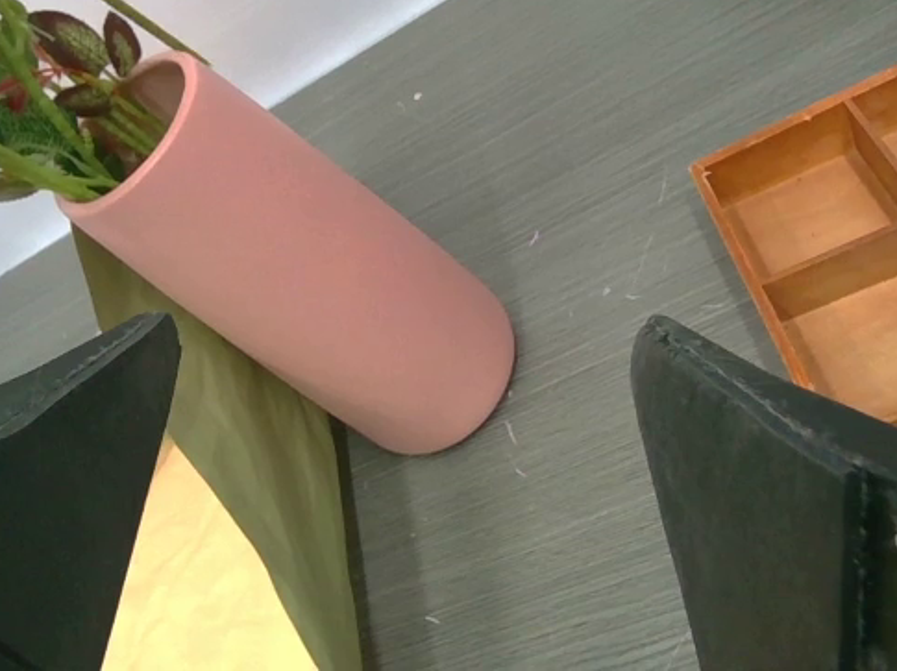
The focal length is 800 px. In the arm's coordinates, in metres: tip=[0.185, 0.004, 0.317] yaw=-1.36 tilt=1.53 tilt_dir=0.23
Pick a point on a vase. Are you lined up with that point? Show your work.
Vase: at (241, 222)
Going straight down, the gripper lands at: (771, 627)
Offset right in the image ≈ -0.134 m
Offset up in the image ≈ 0.138 m
Image right, in the arm's axes = (cos(yaw), sin(yaw)) = (cos(-1.36), sin(-1.36)) = (0.209, -0.978)
Image up, in the arm's axes = (-sin(yaw), cos(yaw)) = (0.978, 0.209)
Move = offset right × image right + offset up × image up = -0.134 × (0.209, -0.978) + 0.138 × (0.978, 0.209) = (0.107, 0.160) m
Goal = tip + move = (0.185, 0.004) + (0.107, 0.160) = (0.292, 0.164) m
Distance to move = √(0.107² + 0.160²) = 0.192 m
Lined up (within 0.02 m)? 0.192 ≥ 0.02, so no
